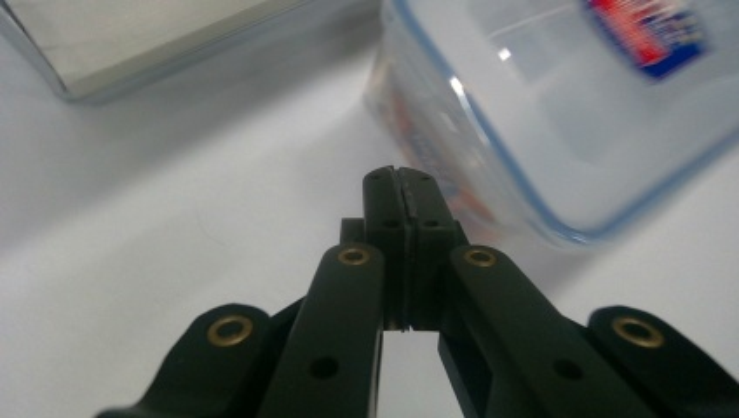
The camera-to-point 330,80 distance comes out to 201 mm.
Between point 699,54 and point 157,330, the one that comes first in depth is point 157,330.
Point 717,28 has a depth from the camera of 180 mm.
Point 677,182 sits 144 mm from the camera.
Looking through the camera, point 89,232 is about 149 mm away.
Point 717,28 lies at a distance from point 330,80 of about 189 mm.
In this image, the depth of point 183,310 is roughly 148 mm.
